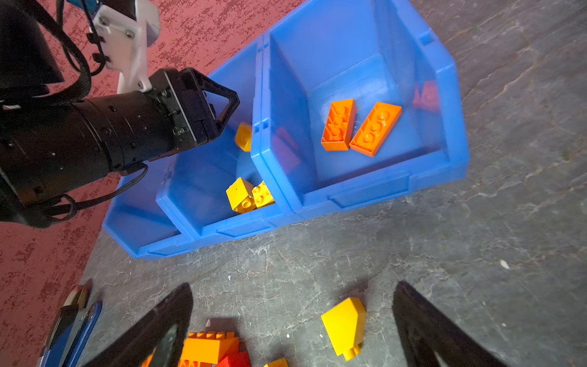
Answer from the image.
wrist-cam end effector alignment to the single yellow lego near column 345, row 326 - Right by 2 inches; down by 4 inches
